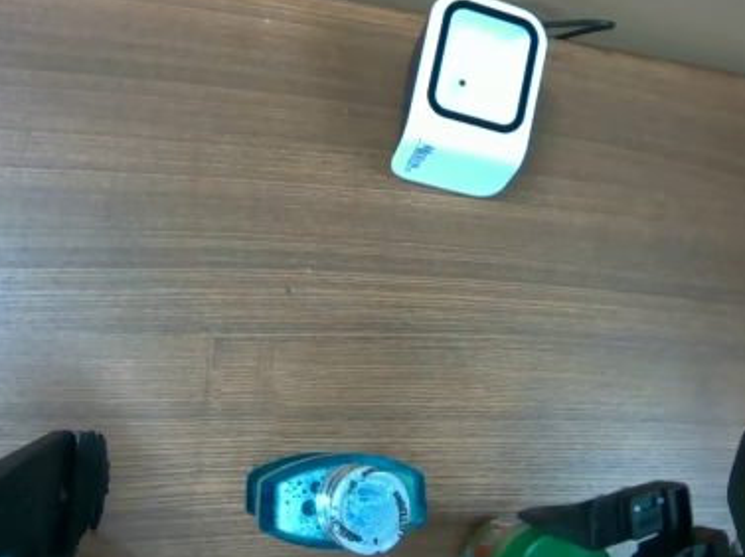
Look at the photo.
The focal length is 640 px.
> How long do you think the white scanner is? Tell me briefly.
Physically, the white scanner is about 14.1 cm in length.
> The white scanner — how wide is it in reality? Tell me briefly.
To fit around the white scanner, the fingers should spread 9.2 cm.
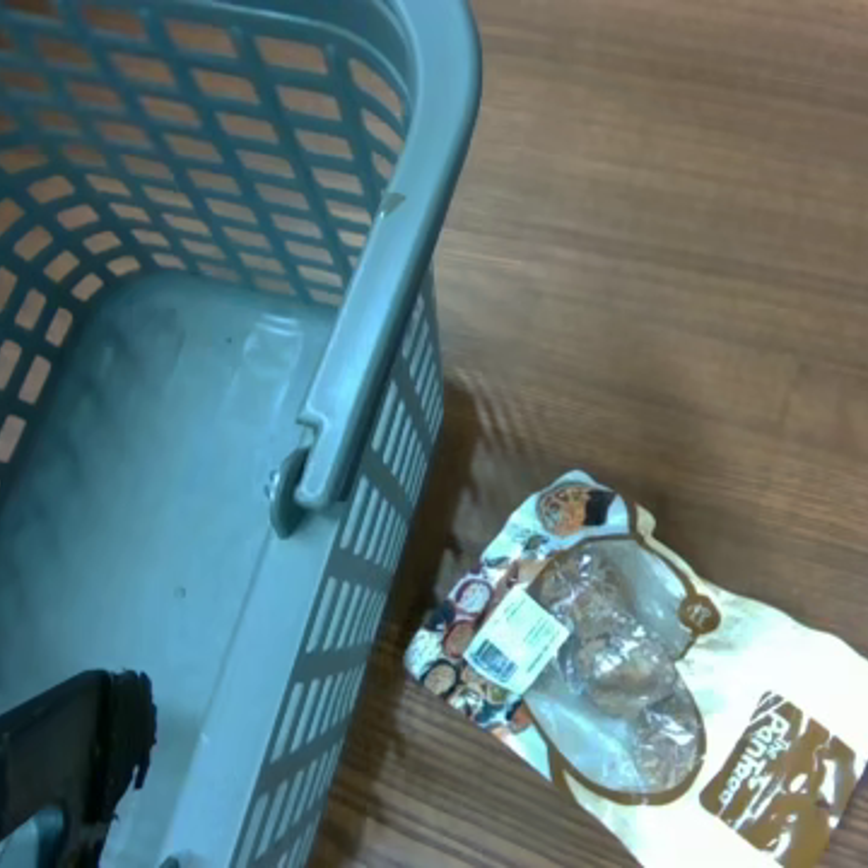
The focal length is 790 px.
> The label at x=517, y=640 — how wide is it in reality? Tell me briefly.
To fit around the label at x=517, y=640, the fingers should spread 3.8 cm.
